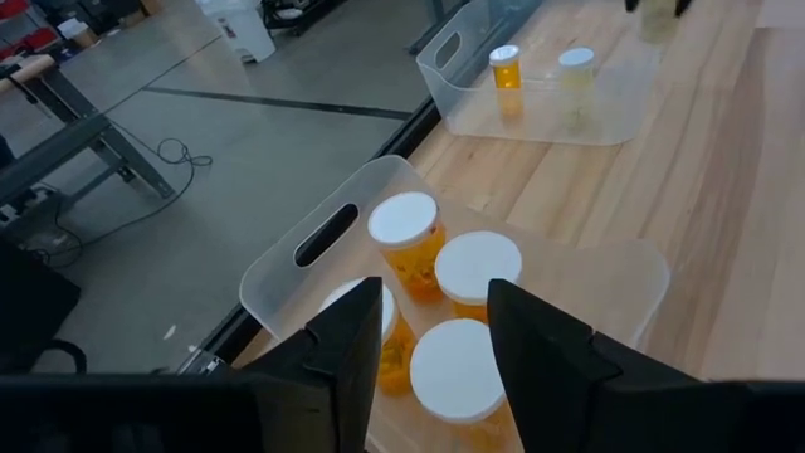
To center on the white cap near column 457, row 383, the arm must translate right.
The up/down move of the end effector in its own frame that lines it up with the white cap near column 457, row 383 is 2.7 in down.
The approach-axis offset between the TCP and the white cap near column 457, row 383 is 1.9 in.
